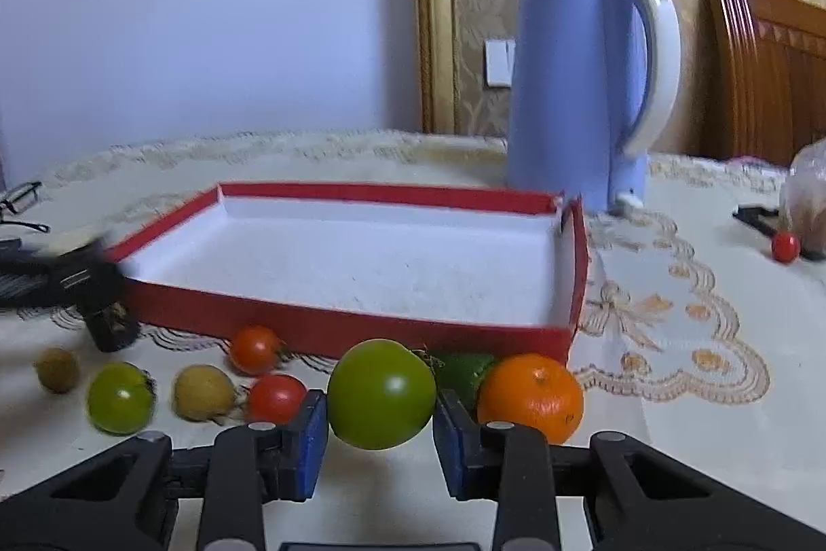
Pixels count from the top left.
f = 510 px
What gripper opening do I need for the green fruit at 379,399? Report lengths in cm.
3.0 cm.
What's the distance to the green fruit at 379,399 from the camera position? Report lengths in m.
0.131 m.
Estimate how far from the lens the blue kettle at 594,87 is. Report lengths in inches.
15.4 in.
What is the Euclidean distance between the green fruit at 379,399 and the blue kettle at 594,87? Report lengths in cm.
37.8 cm.
